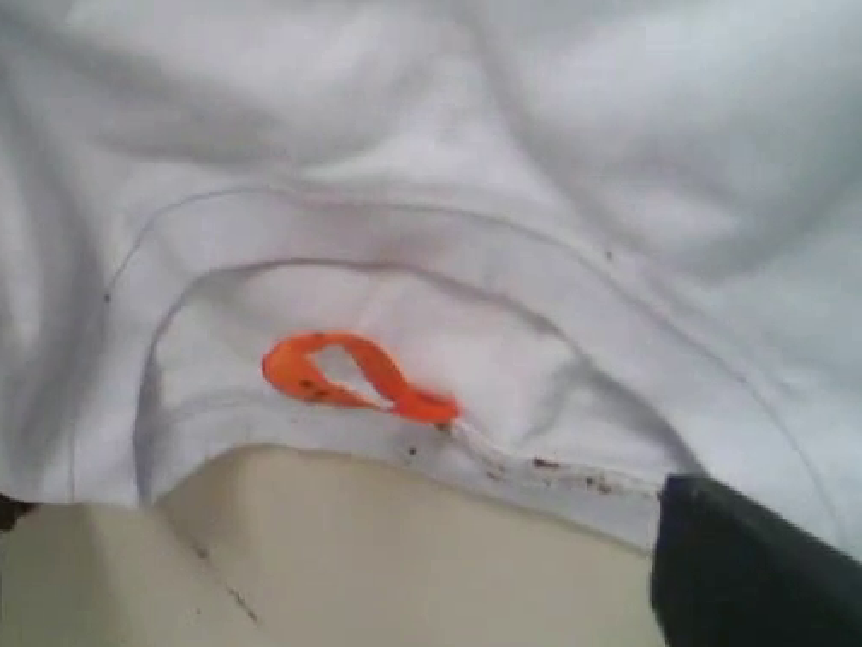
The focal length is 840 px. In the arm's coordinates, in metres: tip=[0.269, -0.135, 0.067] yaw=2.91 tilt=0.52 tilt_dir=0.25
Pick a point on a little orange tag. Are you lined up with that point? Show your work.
Little orange tag: at (354, 373)
Going straight down, the gripper lands at: (496, 275)
Error right in the image ~ -0.031 m
Error up in the image ~ -0.037 m
Image right, in the arm's axes = (cos(yaw), sin(yaw)) = (cos(2.91), sin(2.91)) = (-0.973, 0.230)
Image up, in the arm's axes = (-sin(yaw), cos(yaw)) = (-0.230, -0.973)
Move = error right * image right + error up * image up = -0.031 * (-0.973, 0.230) + (-0.037) * (-0.230, -0.973) = (0.039, 0.029) m
Goal = tip + move = (0.269, -0.135) + (0.039, 0.029) = (0.308, -0.106) m
Distance to move = sqrt(0.039**2 + 0.029**2) = 0.049 m
Lined up (within 0.02 m)? 0.049 >= 0.02, so no
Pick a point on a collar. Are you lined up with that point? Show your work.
Collar: at (336, 267)
Going straight down, the gripper lands at: (496, 275)
Error right in the image ~ -0.039 m
Error up in the image ~ -0.010 m
Image right, in the arm's axes = (cos(yaw), sin(yaw)) = (cos(2.91), sin(2.91)) = (-0.973, 0.230)
Image up, in the arm's axes = (-sin(yaw), cos(yaw)) = (-0.230, -0.973)
Move = error right * image right + error up * image up = -0.039 * (-0.973, 0.230) + (-0.010) * (-0.230, -0.973) = (0.040, 0.001) m
Goal = tip + move = (0.269, -0.135) + (0.040, 0.001) = (0.309, -0.134) m
Distance to move = sqrt(0.040**2 + 0.001**2) = 0.040 m
Lined up (within 0.02 m)? 0.040 >= 0.02, so no
